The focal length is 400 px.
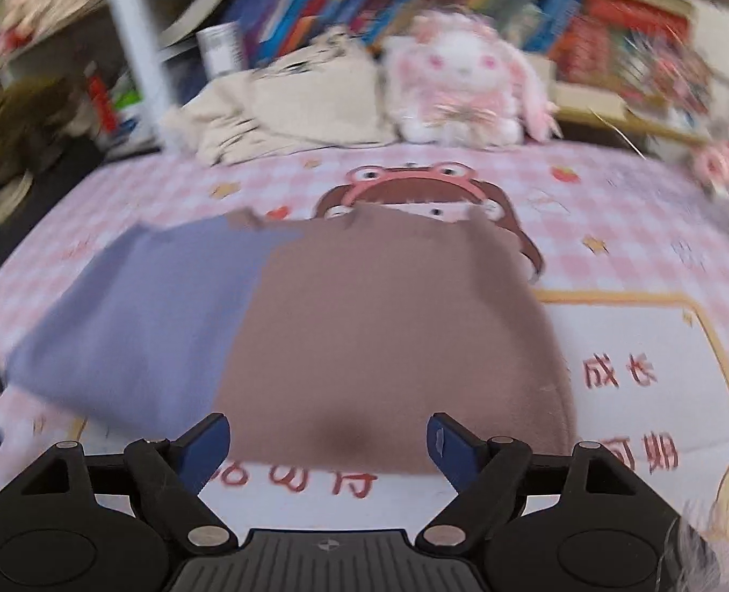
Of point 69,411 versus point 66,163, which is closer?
point 69,411

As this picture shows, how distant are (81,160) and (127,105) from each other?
12.9 cm

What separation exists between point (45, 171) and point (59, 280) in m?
0.314

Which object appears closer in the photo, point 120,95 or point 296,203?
point 296,203

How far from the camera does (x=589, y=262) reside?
0.313 meters

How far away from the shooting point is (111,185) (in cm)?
52.3

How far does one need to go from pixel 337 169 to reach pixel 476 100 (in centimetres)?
19.0

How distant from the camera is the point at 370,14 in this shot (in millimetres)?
482

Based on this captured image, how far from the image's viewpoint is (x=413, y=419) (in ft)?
0.713

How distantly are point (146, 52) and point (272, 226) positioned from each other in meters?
0.393

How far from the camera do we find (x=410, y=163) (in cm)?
45.2

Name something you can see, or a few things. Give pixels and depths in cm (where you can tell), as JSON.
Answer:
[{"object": "folded lavender cloth", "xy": [141, 332]}, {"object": "folded brown cloth", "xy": [393, 343], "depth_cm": 25.2}, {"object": "pink checked table cover", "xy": [635, 224], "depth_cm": 35.3}, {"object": "pink-white plush rabbit", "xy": [463, 79], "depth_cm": 41.0}]

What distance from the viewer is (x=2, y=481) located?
0.618ft

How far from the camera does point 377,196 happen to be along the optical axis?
1.316 ft

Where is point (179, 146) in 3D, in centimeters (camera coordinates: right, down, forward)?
(-28.9, -24.6, 56.4)

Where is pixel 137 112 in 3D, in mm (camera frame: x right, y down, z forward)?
(-395, -341, 581)

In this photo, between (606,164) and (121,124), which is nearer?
(606,164)

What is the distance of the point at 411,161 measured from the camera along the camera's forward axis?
0.454m
